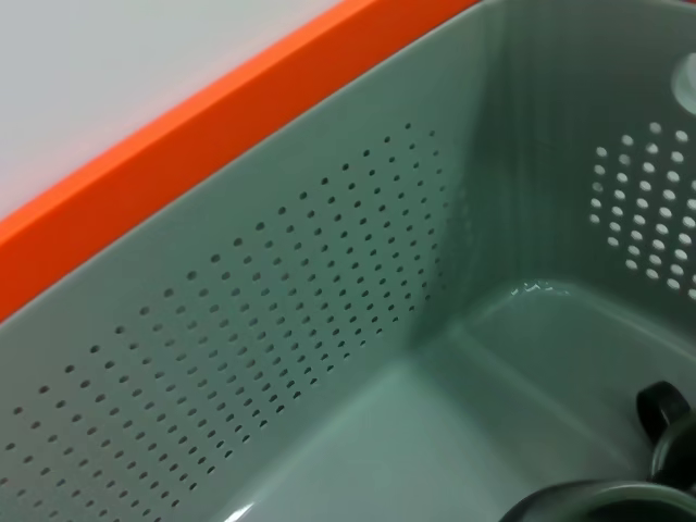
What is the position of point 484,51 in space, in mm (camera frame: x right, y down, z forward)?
(56, -83, 259)

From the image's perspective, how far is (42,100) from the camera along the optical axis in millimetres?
186

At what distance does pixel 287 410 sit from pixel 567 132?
0.178 meters

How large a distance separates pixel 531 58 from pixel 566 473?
17.9cm

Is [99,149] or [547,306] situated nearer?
[99,149]

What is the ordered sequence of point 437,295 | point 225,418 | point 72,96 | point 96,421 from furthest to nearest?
point 437,295 > point 225,418 > point 96,421 > point 72,96

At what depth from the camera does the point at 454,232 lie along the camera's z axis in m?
0.319

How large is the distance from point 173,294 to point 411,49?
123 millimetres

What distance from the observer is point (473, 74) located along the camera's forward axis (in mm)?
265

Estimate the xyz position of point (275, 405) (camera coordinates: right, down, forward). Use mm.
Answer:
(-30, 65, 306)

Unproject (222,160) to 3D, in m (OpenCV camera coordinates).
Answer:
(-0.039, -0.035, 0.219)

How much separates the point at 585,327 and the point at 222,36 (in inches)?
9.11

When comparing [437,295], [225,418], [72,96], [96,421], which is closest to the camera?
[72,96]

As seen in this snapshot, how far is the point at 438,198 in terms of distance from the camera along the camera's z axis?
0.977 feet

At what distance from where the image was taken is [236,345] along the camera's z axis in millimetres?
269

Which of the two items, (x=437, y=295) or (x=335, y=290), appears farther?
(x=437, y=295)

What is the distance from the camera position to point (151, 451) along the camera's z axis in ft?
0.886

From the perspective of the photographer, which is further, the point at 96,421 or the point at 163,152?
the point at 96,421

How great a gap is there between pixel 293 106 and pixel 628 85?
0.130 m

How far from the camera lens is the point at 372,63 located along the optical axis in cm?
23.5

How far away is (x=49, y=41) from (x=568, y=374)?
264 millimetres

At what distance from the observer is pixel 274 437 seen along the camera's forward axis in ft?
1.046

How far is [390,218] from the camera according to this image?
285mm
